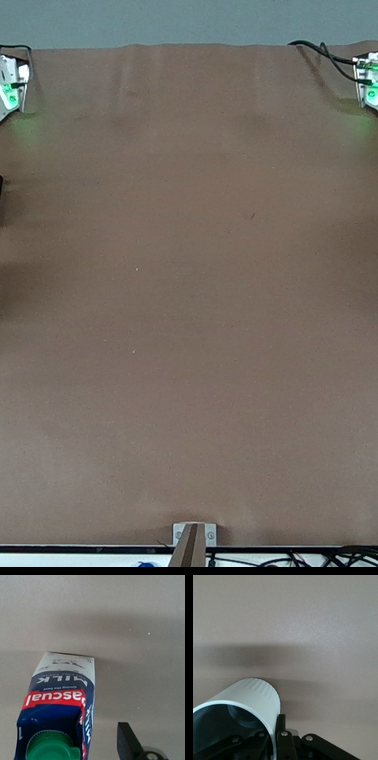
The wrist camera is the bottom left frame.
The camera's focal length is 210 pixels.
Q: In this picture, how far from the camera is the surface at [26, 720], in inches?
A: Roughly 5.4 inches.
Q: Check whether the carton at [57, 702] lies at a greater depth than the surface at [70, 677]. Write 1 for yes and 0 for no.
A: 0
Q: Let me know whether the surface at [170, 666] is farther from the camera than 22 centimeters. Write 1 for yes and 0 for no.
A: 1
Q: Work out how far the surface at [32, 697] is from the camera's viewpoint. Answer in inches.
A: 6.1 inches.
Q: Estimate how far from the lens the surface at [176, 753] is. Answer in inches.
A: Somewhere near 15.0 inches.
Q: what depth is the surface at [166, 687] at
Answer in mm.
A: Around 340 millimeters.
